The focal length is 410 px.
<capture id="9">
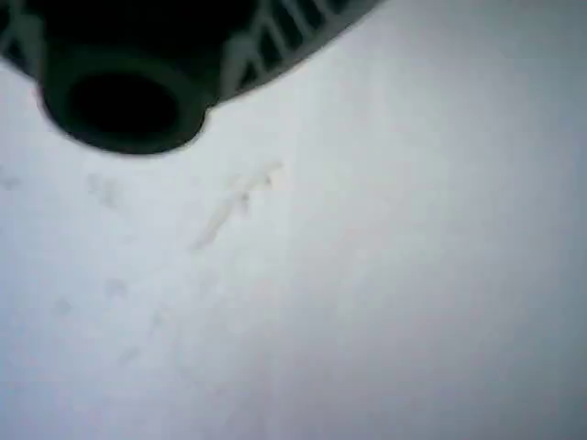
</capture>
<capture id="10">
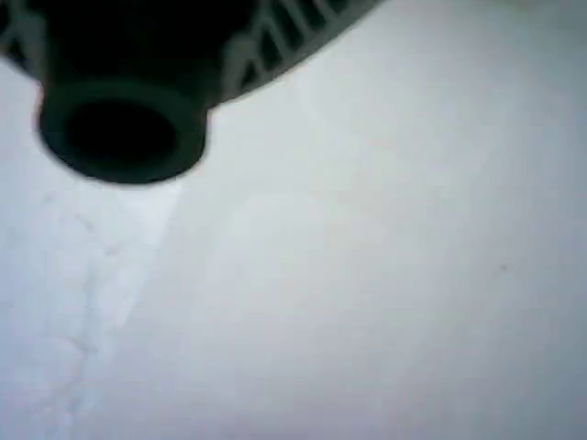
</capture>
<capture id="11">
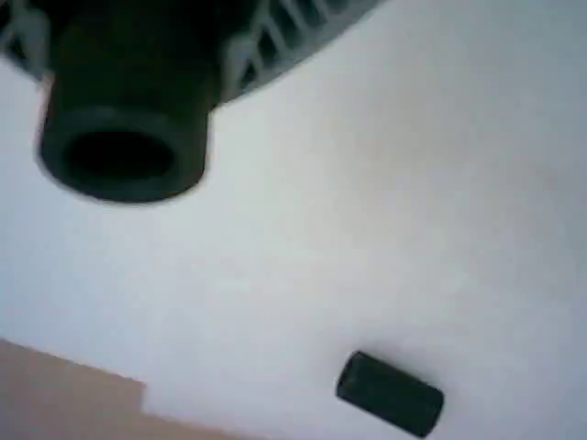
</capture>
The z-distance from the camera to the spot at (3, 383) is 22.0cm.
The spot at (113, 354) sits 24.1cm from the camera.
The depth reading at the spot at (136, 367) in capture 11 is 24.0cm.
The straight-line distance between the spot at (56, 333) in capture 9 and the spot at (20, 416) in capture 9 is 5.3cm.
